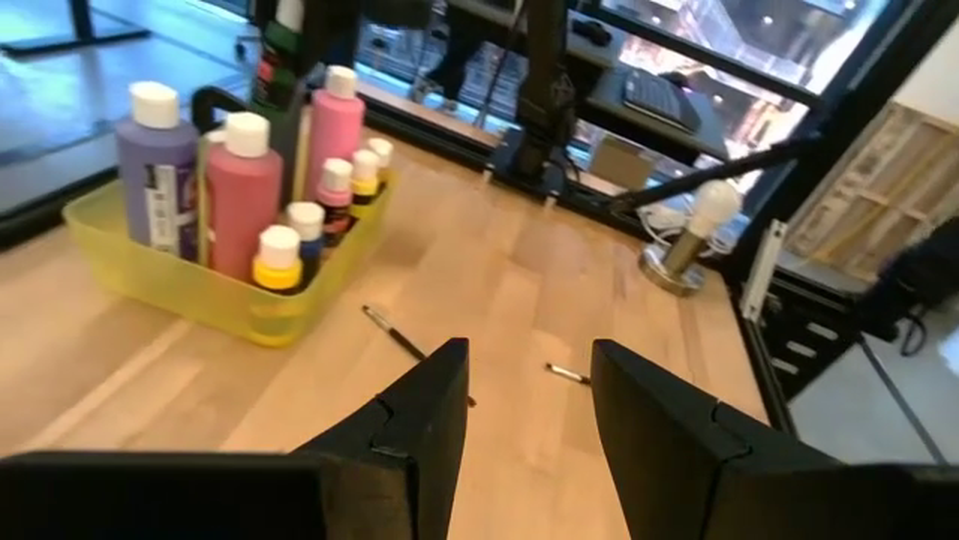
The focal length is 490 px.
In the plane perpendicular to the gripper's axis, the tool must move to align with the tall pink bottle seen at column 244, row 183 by 0.18 meters to the left and 0.00 meters up.
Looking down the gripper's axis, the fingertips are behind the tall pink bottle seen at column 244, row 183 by 0.24 meters.
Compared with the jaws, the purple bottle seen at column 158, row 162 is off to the left.
